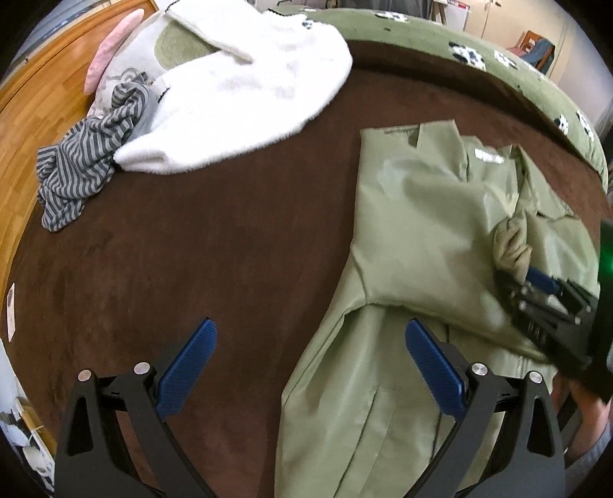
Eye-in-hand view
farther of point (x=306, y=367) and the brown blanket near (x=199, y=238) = brown blanket near (x=199, y=238)
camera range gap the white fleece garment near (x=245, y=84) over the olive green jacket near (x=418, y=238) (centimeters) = 10.5
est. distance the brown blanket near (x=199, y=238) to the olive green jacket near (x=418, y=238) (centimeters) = 25.5
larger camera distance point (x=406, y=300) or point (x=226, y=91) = point (x=226, y=91)
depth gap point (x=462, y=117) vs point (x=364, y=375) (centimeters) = 17.8
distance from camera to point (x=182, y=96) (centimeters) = 35.2
